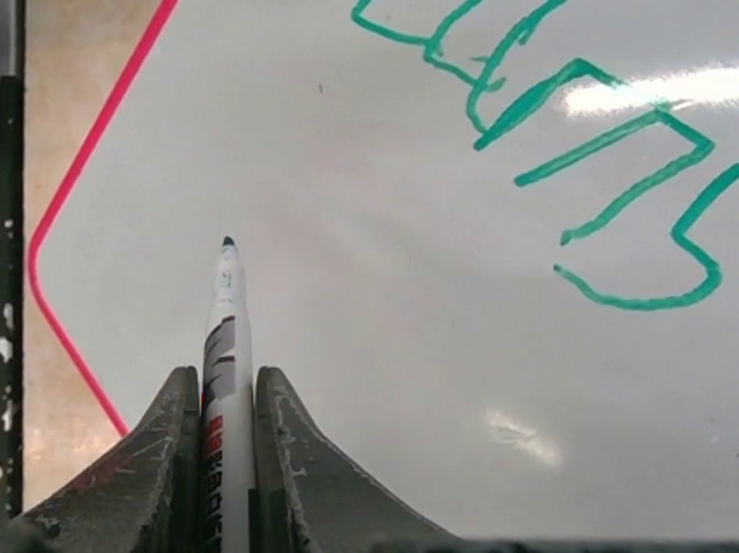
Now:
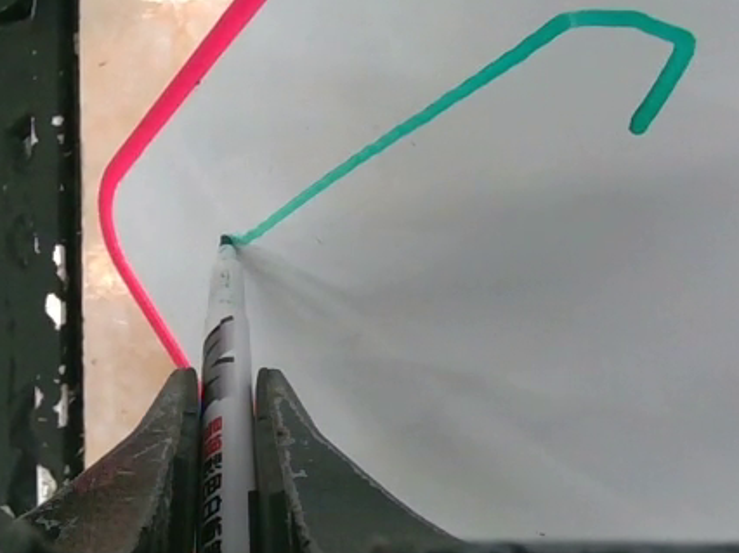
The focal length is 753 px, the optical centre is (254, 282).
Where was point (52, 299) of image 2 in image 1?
[3, 341]
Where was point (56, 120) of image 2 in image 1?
[7, 223]
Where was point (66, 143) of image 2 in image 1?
[14, 238]
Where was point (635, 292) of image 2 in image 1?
[278, 247]
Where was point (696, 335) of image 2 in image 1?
[306, 264]
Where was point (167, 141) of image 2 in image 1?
[64, 215]
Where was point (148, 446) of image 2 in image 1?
on the gripper
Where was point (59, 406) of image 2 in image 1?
[6, 415]
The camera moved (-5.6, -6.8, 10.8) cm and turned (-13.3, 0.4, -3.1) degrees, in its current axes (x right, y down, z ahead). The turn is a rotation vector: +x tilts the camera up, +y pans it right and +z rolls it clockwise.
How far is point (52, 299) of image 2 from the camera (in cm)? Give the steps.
In image 1: (3, 341)
Lens distortion: small
Without the rotation = (3, 341) rotated by (13.3, -0.4, 3.1) degrees = (-4, 151)
Shift in y = 151 − 299 = -148 px
Pixels from centre = 151 − 282 = -131 px
Depth = (focal length × move down − pixels from centre × move ahead) / shift = (753 × (-6.8) − (-131) × 10.8) / (-148) = (-5120.4 − (-1414.8)) / (-148) = -3705.6 / (-148) = 25.0 cm
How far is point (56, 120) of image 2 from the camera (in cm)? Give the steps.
In image 1: (7, 223)
Lens distortion: small
Without the rotation = (7, 223) rotated by (13.3, -0.4, 3.1) degrees = (-3, 26)
Shift in y = 26 − 120 = -94 px
Pixels from centre = 26 − 282 = -256 px
Depth = (focal length × move down − pixels from centre × move ahead) / shift = (753 × (-6.8) − (-256) × 10.8) / (-94) = (-5120.4 − (-2764.8)) / (-94) = -2355.6 / (-94) = 25.1 cm
